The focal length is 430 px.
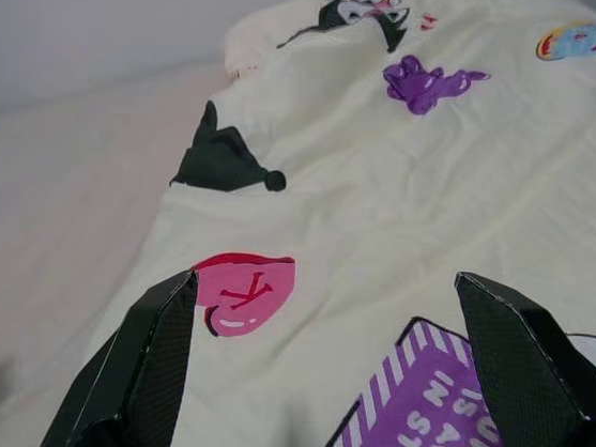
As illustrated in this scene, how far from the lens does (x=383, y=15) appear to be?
63.9 cm

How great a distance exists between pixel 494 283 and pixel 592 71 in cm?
38.2

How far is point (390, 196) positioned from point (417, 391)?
0.158 meters

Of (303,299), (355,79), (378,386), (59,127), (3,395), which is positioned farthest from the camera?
(59,127)

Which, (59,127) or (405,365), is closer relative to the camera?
(405,365)

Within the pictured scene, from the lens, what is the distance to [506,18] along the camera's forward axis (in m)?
0.545

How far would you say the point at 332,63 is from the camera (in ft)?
1.577

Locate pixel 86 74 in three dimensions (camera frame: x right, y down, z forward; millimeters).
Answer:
(-442, -311, 897)

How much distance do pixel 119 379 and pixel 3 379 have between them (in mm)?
341

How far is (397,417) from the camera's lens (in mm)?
187

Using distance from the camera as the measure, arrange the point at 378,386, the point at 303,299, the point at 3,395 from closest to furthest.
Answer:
1. the point at 378,386
2. the point at 303,299
3. the point at 3,395

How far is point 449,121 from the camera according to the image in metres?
0.379

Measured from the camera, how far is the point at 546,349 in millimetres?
77

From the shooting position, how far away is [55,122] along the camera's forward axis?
796mm

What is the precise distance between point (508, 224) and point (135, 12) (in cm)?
82.2

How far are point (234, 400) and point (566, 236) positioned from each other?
0.671 feet

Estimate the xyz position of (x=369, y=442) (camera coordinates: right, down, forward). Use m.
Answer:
(0.030, 0.092, 0.182)

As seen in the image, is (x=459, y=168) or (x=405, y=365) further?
(x=459, y=168)

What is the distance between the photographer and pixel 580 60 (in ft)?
1.331

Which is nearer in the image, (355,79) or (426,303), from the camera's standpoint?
(426,303)

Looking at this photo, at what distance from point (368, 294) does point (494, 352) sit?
5.99 inches

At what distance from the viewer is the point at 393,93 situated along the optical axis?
0.438 m

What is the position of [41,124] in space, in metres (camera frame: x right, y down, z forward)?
(-0.481, -0.185, 0.804)
